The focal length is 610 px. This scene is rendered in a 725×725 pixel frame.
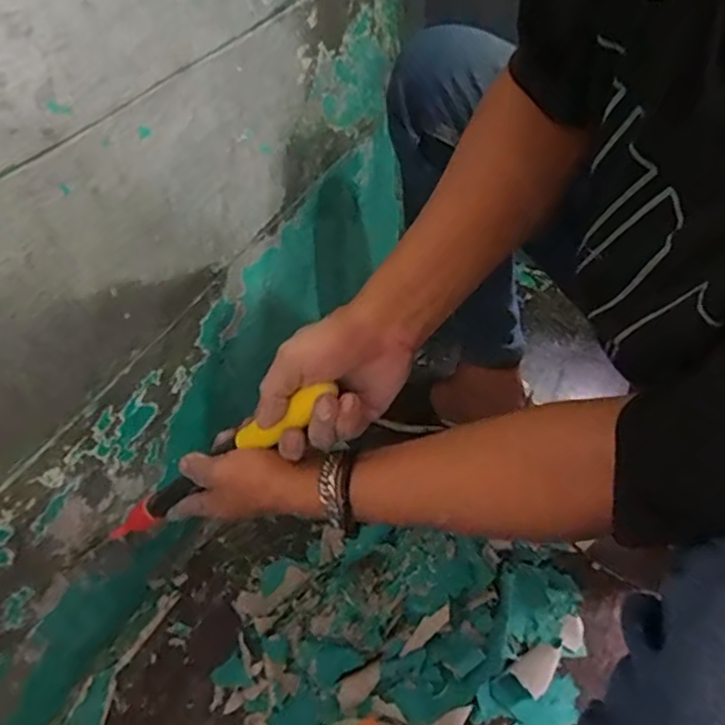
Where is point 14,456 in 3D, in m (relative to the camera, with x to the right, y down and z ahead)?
(-0.275, 0.074, 0.484)

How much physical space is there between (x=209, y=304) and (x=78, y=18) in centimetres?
28.7

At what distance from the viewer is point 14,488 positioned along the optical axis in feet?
1.615

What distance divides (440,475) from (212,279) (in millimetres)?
364

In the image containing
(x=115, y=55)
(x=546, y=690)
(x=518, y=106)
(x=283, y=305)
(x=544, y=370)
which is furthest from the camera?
(x=544, y=370)

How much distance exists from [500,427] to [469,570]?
350mm

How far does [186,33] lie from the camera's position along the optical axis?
50.6cm

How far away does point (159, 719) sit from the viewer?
2.043ft

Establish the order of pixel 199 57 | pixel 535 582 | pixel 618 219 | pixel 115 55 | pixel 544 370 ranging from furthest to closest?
pixel 544 370 > pixel 535 582 > pixel 199 57 > pixel 115 55 > pixel 618 219

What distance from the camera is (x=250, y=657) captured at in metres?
0.638

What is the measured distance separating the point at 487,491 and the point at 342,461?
0.120 metres

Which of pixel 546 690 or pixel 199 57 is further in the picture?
pixel 546 690

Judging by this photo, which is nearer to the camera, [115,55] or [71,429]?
[115,55]

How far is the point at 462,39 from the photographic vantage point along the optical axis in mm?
565

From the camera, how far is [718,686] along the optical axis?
0.186 metres

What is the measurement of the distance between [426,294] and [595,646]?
45.8 centimetres

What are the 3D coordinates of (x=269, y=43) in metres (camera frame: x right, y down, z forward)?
(-0.091, -0.312, 0.599)

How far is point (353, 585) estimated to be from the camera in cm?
68.8

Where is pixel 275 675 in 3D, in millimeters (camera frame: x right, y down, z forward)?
(-89, 322, 630)

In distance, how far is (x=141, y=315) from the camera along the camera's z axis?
56.2 centimetres

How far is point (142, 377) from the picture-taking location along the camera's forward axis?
589mm

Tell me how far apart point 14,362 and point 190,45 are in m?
0.295
